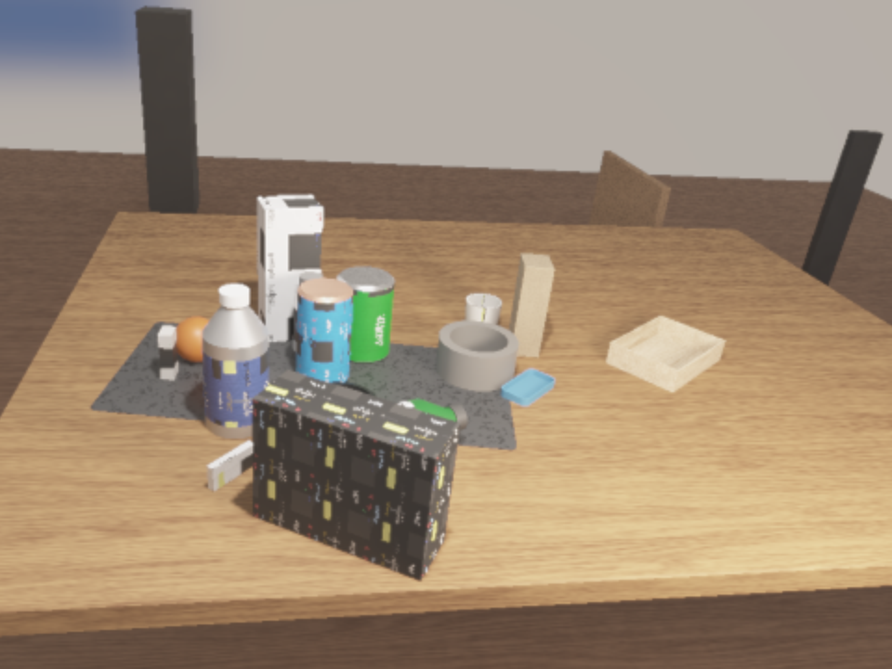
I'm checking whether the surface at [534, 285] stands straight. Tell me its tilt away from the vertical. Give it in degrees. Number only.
1
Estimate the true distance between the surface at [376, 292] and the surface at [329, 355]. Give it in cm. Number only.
10.3
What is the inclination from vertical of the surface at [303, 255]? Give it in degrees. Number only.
0
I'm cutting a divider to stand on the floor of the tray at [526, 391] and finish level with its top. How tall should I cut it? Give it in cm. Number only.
0.8
